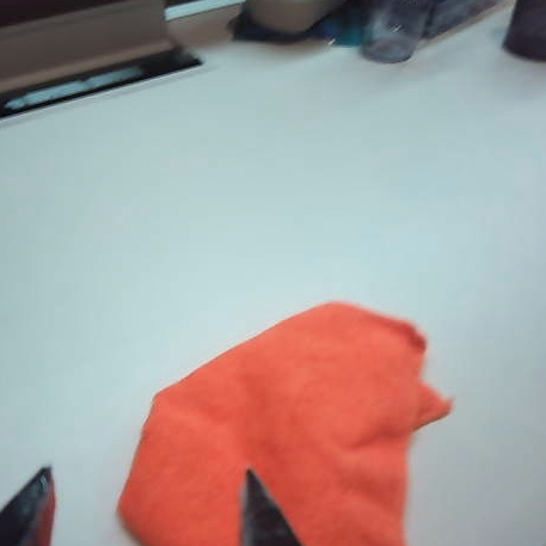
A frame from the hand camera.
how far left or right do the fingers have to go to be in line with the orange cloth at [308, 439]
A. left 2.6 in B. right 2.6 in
B.
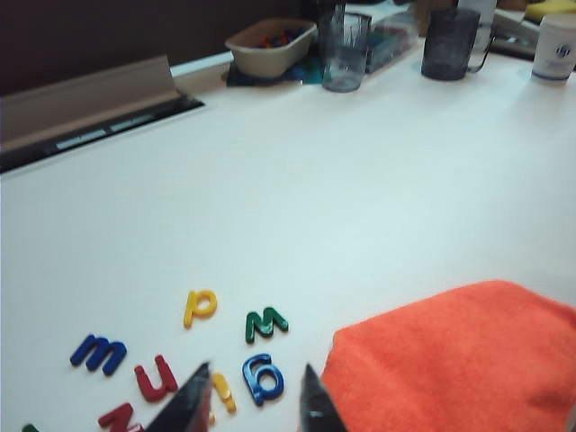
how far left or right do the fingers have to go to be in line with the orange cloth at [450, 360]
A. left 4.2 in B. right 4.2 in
B.
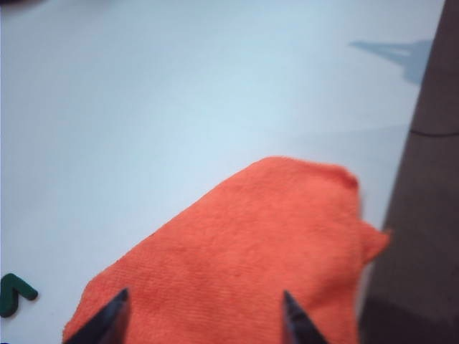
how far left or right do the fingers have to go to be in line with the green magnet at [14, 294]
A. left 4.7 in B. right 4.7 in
A.
